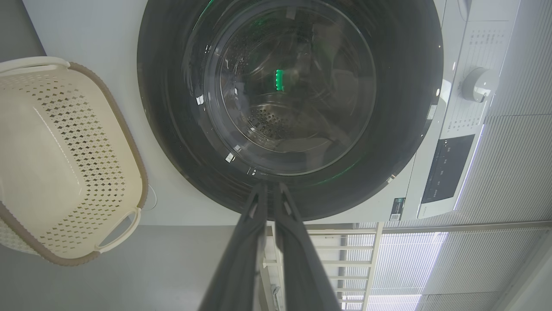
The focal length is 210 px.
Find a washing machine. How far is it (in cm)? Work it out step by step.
Location: (321, 95)
Edges: (145, 111), (486, 111)
Apparent size = 486 - 145 = 341 px
True size ≈ 68.4 cm
Depth = focal length · true size / apparent size = 210 · 68.4 / 341 = 42.1 cm
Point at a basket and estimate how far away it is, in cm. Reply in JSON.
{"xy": [73, 180], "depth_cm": 43.5}
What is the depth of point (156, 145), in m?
0.461
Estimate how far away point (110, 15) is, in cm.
36.3
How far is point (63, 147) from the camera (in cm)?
42.0
